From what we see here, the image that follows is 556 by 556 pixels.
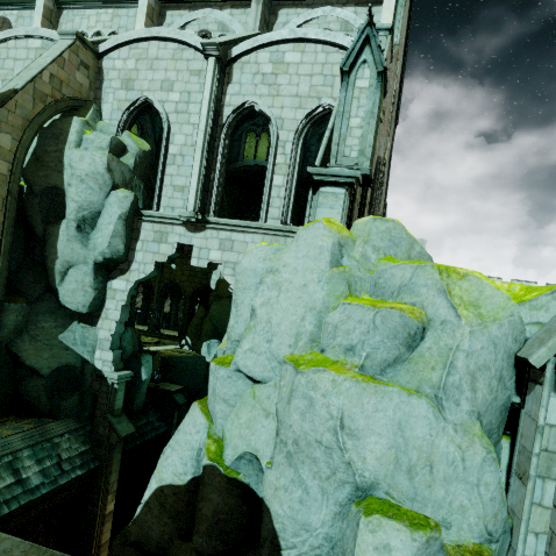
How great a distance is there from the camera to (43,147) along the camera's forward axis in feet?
49.7

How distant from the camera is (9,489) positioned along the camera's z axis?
38.2ft

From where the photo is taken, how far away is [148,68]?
53.3 feet

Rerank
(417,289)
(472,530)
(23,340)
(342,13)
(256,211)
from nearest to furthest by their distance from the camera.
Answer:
(472,530)
(417,289)
(23,340)
(342,13)
(256,211)

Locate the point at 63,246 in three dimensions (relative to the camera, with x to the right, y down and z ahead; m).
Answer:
(-7.88, -1.09, 14.65)

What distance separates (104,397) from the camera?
1496 centimetres

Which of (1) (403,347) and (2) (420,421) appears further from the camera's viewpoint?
(1) (403,347)

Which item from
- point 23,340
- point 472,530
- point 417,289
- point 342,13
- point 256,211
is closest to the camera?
point 472,530

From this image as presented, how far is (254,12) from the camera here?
58.7 feet

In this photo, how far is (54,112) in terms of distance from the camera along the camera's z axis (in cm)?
1510

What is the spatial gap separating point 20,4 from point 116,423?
75.6ft

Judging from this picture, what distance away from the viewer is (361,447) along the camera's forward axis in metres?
5.00

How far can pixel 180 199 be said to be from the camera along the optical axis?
1527 centimetres

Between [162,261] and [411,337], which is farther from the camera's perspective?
[162,261]

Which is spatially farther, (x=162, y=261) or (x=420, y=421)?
(x=162, y=261)

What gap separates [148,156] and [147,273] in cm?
522

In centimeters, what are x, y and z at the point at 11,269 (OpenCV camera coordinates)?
(-966, -22, 1446)

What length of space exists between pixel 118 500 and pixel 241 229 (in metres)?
15.2

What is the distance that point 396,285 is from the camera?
6.74 m

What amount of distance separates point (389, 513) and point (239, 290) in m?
5.64

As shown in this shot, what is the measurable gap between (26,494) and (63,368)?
4.49 metres

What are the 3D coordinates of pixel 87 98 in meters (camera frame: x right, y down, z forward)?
(-7.63, -7.20, 16.56)

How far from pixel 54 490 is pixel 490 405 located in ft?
46.6
